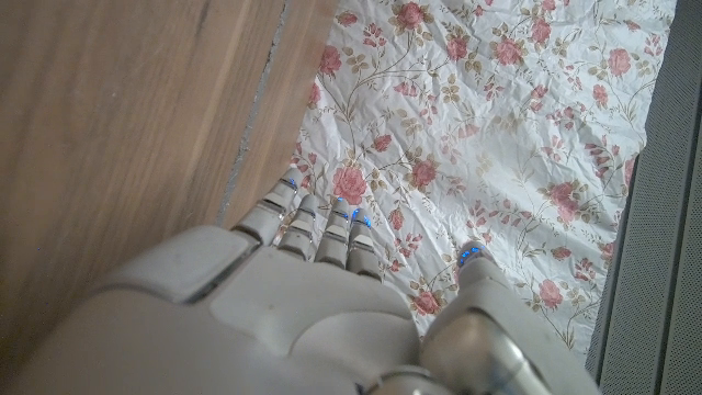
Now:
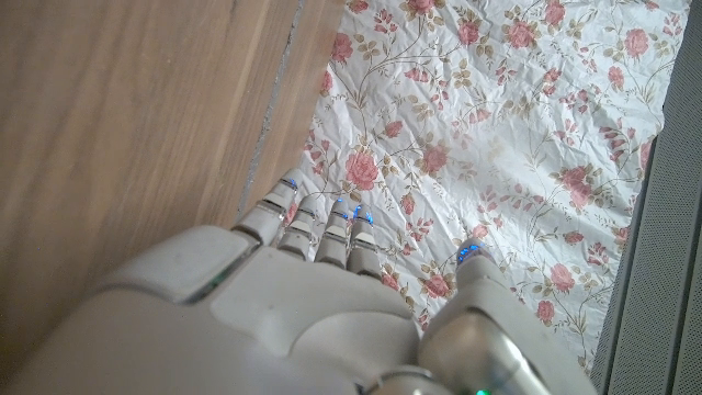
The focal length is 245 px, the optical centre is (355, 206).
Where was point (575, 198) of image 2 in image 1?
[562, 213]
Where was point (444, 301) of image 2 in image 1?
[433, 318]
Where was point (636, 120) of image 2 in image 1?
[620, 137]
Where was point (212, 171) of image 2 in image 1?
[177, 202]
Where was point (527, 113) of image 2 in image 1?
[514, 129]
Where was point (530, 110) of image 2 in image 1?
[518, 126]
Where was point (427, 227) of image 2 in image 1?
[416, 243]
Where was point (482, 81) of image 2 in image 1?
[470, 97]
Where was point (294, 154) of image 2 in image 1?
[280, 167]
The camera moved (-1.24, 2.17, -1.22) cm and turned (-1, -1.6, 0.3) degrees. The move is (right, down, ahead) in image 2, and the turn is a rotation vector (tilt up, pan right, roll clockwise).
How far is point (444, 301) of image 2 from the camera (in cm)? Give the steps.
Match in image 1: (433, 318)
Lens distortion: small, but non-square pixels can throw off triangulation
Depth: about 57.6 cm
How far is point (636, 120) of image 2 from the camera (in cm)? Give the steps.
Match in image 1: (620, 137)
Lens distortion: small
Without the rotation = (620, 137) rotated by (1, 1.6, -0.3) degrees = (636, 129)
Parallax in y = 129 - 120 = 9 px, too small to triangulate
Depth: about 58.5 cm
